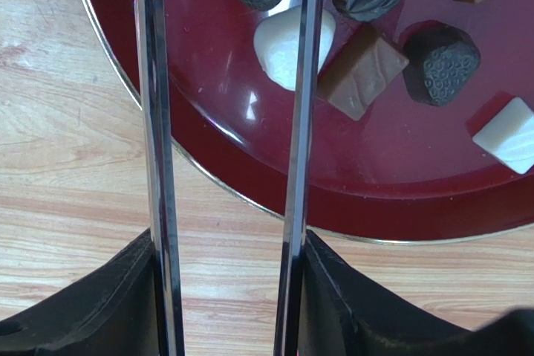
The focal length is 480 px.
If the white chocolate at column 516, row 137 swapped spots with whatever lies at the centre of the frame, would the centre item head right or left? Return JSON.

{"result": "right"}

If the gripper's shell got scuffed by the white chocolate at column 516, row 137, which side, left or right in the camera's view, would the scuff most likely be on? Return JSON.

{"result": "right"}

